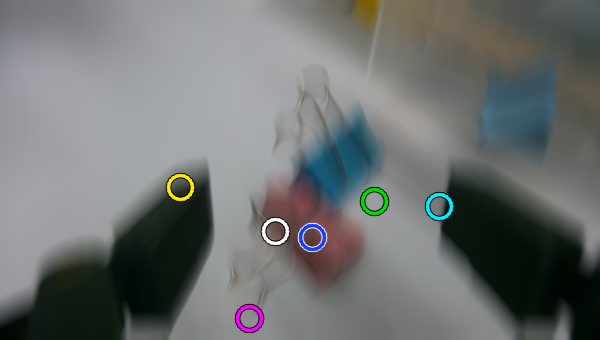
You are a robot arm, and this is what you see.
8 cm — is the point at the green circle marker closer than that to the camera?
No.
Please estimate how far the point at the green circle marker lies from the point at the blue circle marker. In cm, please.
It comes to 4 cm.
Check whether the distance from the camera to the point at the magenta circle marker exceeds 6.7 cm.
Yes.
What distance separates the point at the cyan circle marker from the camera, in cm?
I'd say 15 cm.
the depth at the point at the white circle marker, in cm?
Close to 14 cm.
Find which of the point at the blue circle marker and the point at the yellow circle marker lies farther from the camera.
The point at the blue circle marker sits farther back.
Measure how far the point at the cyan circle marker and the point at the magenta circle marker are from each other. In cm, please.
10 cm or so.
